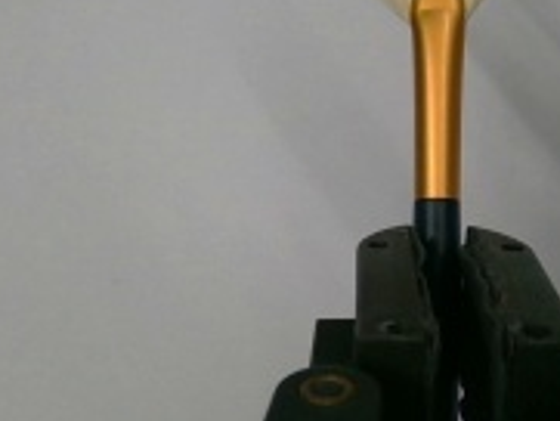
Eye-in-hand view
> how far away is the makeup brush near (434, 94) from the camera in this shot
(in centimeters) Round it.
9 centimeters
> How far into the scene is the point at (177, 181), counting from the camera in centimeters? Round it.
19 centimeters
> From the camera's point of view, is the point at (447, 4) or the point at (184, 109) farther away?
The point at (184, 109)
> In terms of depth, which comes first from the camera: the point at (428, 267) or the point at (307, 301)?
The point at (428, 267)
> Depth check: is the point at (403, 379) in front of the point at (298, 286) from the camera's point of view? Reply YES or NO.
YES
